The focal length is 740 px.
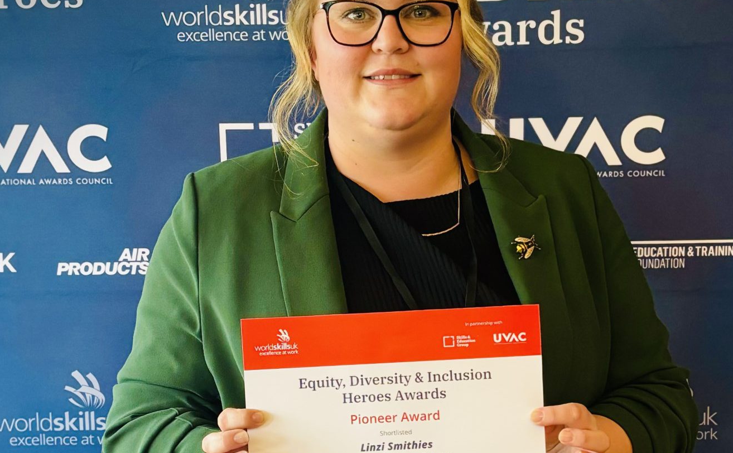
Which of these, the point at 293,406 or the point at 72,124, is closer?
the point at 293,406

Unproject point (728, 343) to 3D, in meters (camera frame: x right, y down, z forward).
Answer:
(0.96, 0.31, 1.93)

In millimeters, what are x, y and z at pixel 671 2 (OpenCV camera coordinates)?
(766, -562, 1828)

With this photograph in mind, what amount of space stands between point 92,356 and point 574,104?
4.74 ft

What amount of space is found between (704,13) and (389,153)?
42.9 inches

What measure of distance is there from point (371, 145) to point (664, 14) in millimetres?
1044

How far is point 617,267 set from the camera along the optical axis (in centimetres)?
131

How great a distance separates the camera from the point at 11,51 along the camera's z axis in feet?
6.43

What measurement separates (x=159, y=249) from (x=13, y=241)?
0.92 m

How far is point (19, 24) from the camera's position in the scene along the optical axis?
195 centimetres

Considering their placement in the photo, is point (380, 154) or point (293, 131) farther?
point (293, 131)

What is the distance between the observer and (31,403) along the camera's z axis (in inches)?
80.7

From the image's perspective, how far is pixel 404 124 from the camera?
45.2 inches

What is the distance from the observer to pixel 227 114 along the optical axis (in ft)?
6.42

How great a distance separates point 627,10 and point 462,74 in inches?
18.1

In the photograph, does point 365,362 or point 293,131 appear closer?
point 365,362

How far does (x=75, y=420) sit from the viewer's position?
2055mm

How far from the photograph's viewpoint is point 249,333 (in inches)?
41.5

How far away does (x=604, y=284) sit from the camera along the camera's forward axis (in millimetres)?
1287

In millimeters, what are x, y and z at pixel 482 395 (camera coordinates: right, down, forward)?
(170, 248, 1077)

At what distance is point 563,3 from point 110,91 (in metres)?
1.18
